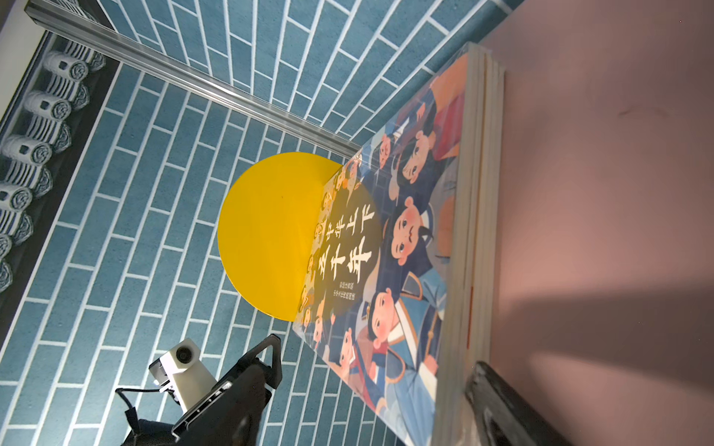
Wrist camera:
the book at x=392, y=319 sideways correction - Right: 1.7 cm.
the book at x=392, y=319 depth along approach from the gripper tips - 3.4 cm.
